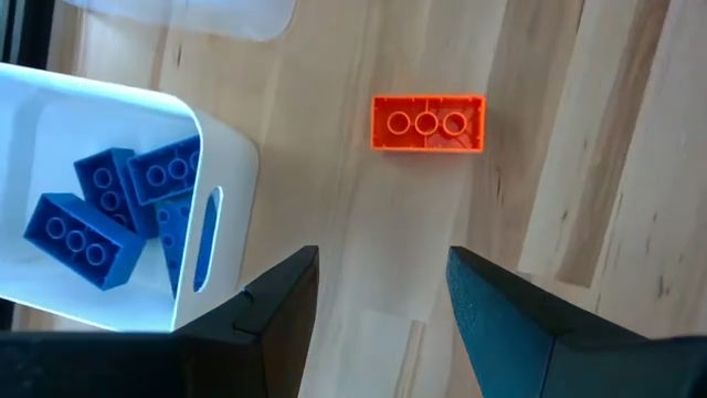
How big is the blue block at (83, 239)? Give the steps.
True size ≈ 6.8 cm
Endpoints: (35, 208), (132, 270)
Apparent size = √((132 − 35)² + (270 − 208)²) = 115 px
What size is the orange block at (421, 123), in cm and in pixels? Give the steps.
True size ≈ 6.5 cm
Endpoints: (371, 123), (484, 123)
Apparent size = 484 − 371 = 113 px
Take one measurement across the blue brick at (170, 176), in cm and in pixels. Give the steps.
True size ≈ 3.3 cm
Endpoints: (161, 147), (177, 195)
Apparent size = √((177 − 161)² + (195 − 147)²) = 51 px
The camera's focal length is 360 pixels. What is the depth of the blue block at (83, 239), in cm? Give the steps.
Depth = focal length × true size ÷ apparent size = 360 × 6.8 ÷ 115 = 21.3 cm
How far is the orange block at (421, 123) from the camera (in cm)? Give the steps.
Depth = focal length × true size ÷ apparent size = 360 × 6.5 ÷ 113 = 20.7 cm
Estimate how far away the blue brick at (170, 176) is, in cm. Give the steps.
Depth = focal length × true size ÷ apparent size = 360 × 3.3 ÷ 51 = 23.3 cm
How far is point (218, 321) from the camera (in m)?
0.062
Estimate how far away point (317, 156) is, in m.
0.239
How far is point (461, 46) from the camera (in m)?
0.222
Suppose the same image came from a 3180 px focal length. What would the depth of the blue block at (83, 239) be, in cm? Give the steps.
Depth = focal length × true size ÷ apparent size = 3180 × 6.8 ÷ 115 = 188.0 cm
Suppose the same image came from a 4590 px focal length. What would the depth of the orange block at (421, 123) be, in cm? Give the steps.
Depth = focal length × true size ÷ apparent size = 4590 × 6.5 ÷ 113 = 264.0 cm
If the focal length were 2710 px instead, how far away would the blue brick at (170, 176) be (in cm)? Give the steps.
Depth = focal length × true size ÷ apparent size = 2710 × 3.3 ÷ 51 = 175.4 cm
